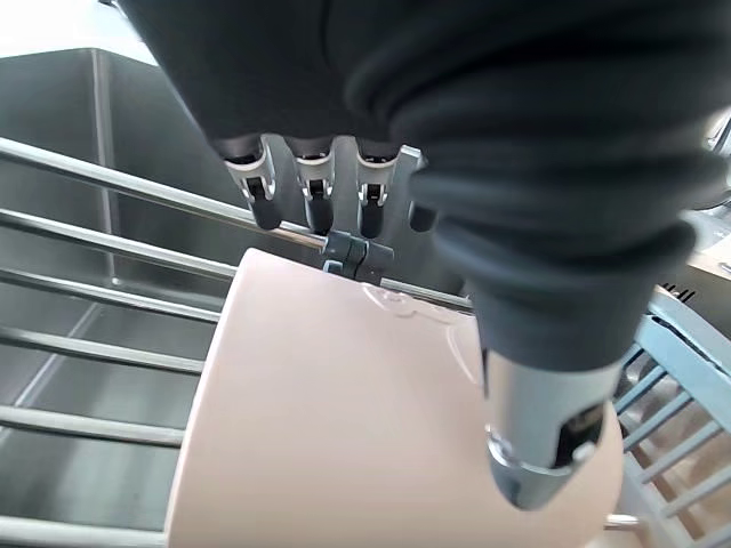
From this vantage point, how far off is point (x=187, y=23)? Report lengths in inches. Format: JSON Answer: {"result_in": 2.5}
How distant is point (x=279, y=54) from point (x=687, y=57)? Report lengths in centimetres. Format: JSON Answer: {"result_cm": 6.2}
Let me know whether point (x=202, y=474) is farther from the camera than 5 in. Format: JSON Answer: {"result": false}
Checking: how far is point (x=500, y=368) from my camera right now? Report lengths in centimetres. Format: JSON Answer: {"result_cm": 7.4}
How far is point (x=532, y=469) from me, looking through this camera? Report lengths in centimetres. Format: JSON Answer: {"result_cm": 8.1}
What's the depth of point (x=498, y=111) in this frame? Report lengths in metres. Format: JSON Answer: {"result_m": 0.047}
